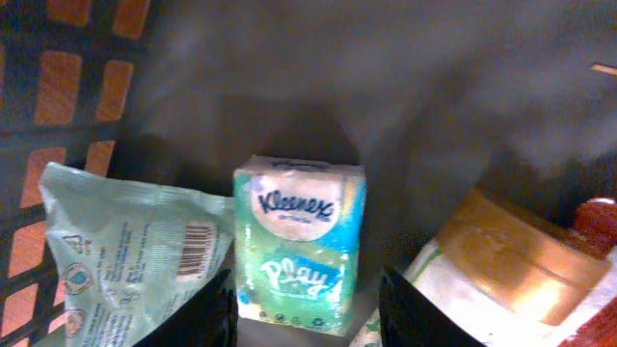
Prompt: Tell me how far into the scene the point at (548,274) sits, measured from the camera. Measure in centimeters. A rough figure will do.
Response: I'd estimate 9cm.

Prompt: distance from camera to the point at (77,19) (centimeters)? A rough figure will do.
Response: 10cm or so.

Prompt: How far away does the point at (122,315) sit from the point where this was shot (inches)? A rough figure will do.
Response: It's roughly 5in from the lens.

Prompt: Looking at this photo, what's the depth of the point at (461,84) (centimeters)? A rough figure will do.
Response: About 13cm from the camera.

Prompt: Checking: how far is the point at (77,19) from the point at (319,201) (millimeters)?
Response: About 103mm apart.

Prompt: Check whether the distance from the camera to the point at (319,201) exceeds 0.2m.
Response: no

